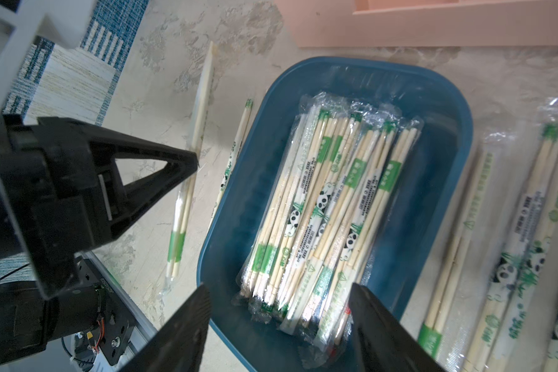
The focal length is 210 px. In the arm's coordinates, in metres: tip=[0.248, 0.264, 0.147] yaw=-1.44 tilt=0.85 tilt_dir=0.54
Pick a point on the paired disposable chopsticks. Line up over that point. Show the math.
Paired disposable chopsticks: at (325, 207)
Where the gripper would land: (334, 277)
Gap right in the picture ≈ -0.005 m
Gap up in the picture ≈ 0.061 m
Picture right, in the arm's axes = (cos(yaw), sin(yaw)) = (cos(-1.44), sin(-1.44)) = (0.130, -0.991)
Picture up, in the arm's axes = (-sin(yaw), cos(yaw)) = (0.991, 0.130)
Move = gap right × picture right + gap up × picture up = -0.005 × (0.130, -0.991) + 0.061 × (0.991, 0.130) = (0.060, 0.013) m
New position = tip + move = (0.248, 0.264) + (0.060, 0.013) = (0.308, 0.277) m
Length of the move = √(0.060² + 0.013²) = 0.061 m
Lined up before moving (within 0.02 m)? 0.061 ≥ 0.02, so no
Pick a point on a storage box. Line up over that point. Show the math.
Storage box: at (358, 65)
Where the gripper would land: (334, 277)
Gap right in the picture ≈ 0.043 m
Gap up in the picture ≈ 0.155 m
Picture right, in the arm's axes = (cos(yaw), sin(yaw)) = (cos(-1.44), sin(-1.44)) = (0.130, -0.991)
Picture up, in the arm's axes = (-sin(yaw), cos(yaw)) = (0.991, 0.130)
Move = gap right × picture right + gap up × picture up = 0.043 × (0.130, -0.991) + 0.155 × (0.991, 0.130) = (0.159, -0.022) m
New position = tip + move = (0.248, 0.264) + (0.159, -0.022) = (0.407, 0.242) m
Length of the move = √(0.159² + (-0.022)²) = 0.161 m
Lined up before moving (within 0.02 m)? 0.161 ≥ 0.02, so no
